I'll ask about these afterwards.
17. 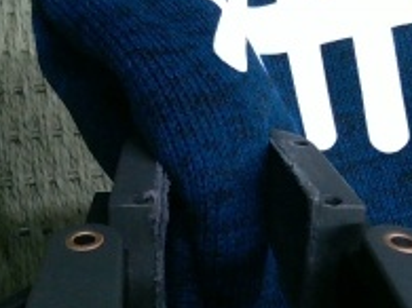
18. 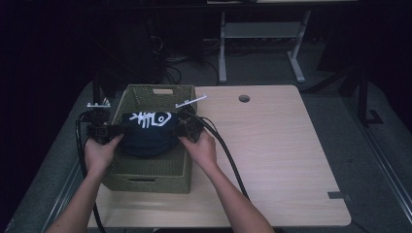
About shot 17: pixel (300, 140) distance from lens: 3.9 inches.
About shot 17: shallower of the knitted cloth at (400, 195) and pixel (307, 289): Pixel (307, 289).
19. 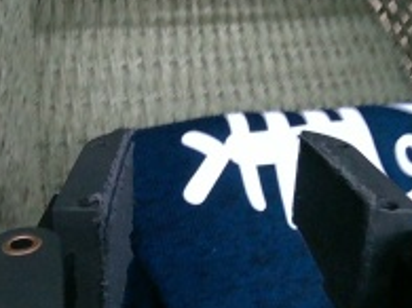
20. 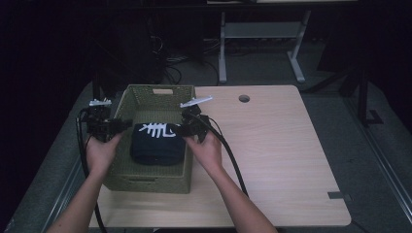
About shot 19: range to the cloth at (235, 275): 7.3 inches.
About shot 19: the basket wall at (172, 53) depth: 12.0 inches.
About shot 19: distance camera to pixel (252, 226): 7.8 inches.
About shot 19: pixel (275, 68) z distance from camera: 12.3 inches.
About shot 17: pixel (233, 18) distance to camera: 4.6 inches.
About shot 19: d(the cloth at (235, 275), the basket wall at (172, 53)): 6.7 inches.
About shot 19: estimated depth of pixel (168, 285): 6.9 inches.
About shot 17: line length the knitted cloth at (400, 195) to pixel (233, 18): 2.5 inches.
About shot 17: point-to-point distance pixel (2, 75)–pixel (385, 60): 7.3 inches.
